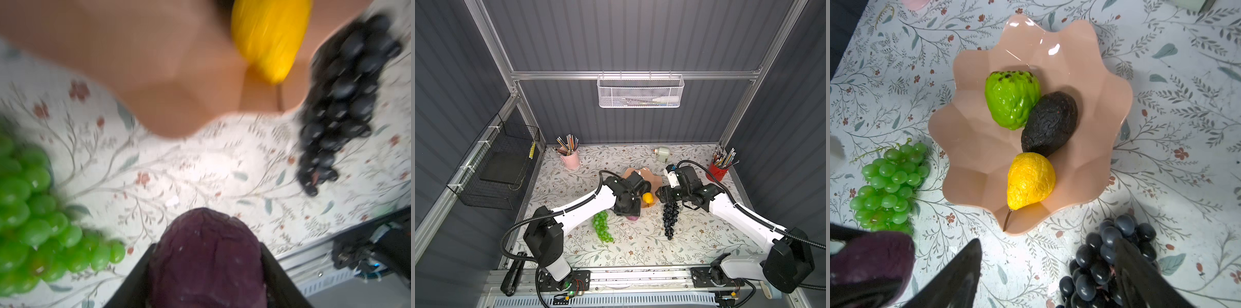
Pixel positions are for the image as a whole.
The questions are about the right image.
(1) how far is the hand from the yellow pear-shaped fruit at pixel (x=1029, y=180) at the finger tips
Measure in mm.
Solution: About 91 mm from the yellow pear-shaped fruit at pixel (x=1029, y=180).
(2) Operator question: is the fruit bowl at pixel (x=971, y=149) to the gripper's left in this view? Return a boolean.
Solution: True
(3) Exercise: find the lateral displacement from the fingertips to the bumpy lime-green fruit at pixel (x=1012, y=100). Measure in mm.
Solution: It's 46 mm to the left.
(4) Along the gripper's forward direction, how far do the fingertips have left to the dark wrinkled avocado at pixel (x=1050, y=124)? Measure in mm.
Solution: 129 mm forward.
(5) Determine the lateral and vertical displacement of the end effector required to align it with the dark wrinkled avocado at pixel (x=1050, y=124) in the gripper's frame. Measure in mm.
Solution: It needs 1 mm to the left and 24 mm up.
